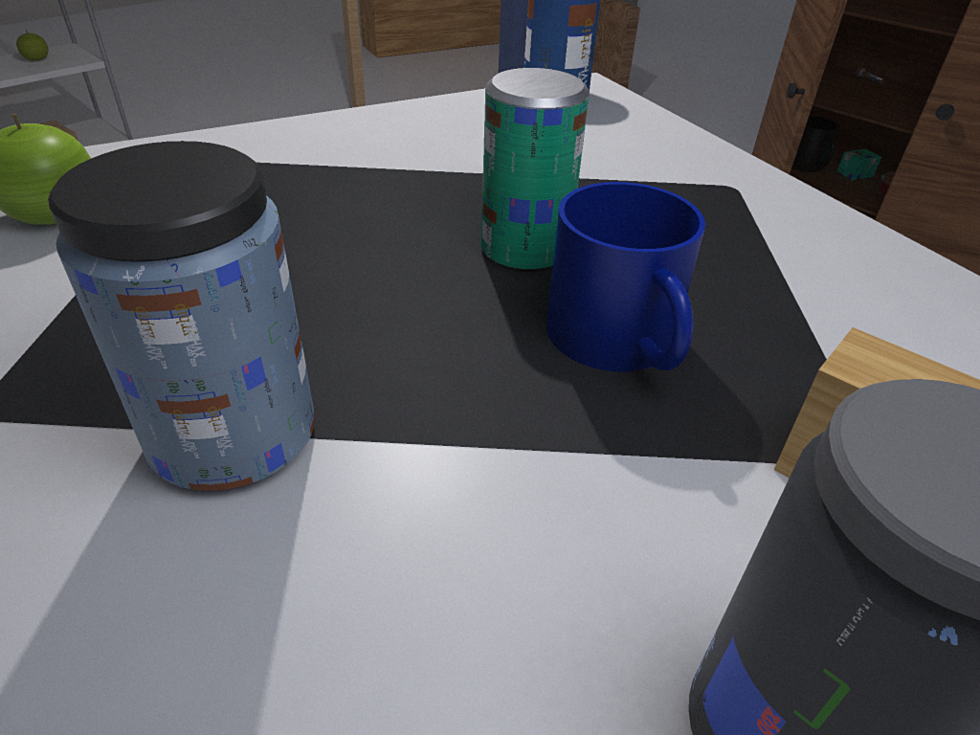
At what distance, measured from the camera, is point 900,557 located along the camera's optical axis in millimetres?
148

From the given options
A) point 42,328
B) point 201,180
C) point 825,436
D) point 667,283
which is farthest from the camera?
point 42,328

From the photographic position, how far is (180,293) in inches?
10.12

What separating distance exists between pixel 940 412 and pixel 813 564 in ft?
0.165

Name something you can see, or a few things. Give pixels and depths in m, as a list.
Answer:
- jar (189, 307): 0.262 m
- mug (623, 284): 0.373 m

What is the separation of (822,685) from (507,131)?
34.7cm

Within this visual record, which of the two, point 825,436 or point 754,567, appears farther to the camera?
point 754,567

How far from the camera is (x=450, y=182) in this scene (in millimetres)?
598

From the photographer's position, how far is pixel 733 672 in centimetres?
21.4

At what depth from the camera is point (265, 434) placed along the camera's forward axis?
12.55 inches

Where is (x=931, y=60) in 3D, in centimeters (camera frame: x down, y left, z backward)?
(-69.8, -100.4, -156.9)

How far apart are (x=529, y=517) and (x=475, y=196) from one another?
13.03 inches

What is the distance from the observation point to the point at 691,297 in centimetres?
47.5

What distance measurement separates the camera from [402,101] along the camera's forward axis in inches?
29.26

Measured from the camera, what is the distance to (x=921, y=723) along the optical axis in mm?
168

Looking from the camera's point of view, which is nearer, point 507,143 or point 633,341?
point 633,341

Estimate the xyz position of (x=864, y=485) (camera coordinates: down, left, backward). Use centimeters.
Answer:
(2.6, -8.4, -15.4)

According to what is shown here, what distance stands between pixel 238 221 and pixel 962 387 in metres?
0.241
